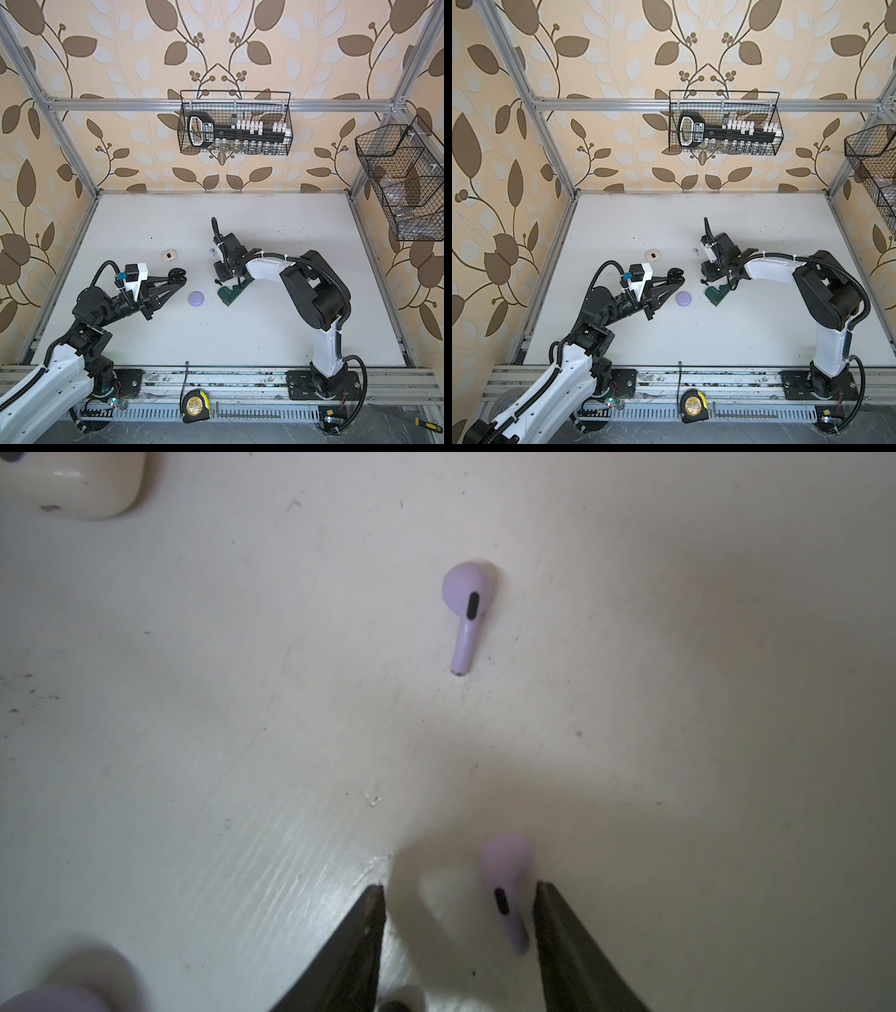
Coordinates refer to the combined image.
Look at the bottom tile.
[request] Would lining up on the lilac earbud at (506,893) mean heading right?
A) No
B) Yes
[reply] B) Yes
